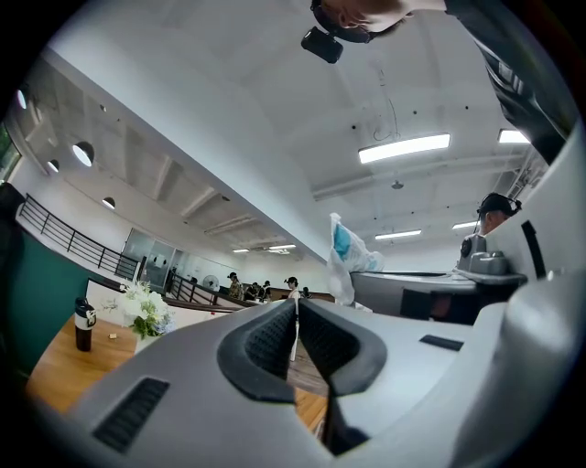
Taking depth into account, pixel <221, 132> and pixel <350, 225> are 13 feet apart.
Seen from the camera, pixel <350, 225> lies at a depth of 13 feet.
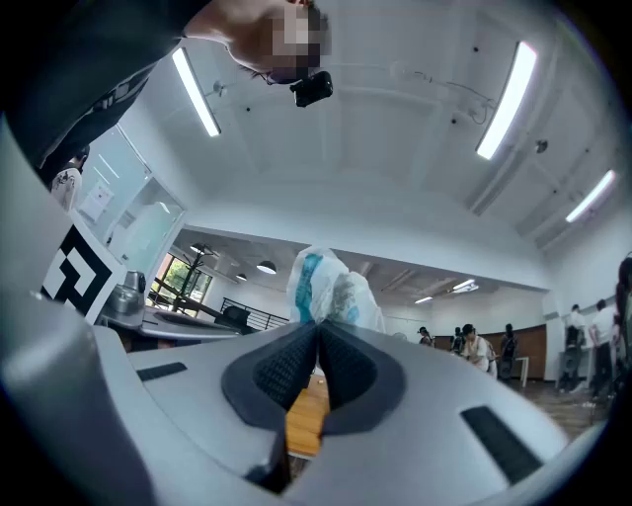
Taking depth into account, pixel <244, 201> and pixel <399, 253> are 8 feet apart.
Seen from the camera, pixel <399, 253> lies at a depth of 6 feet.
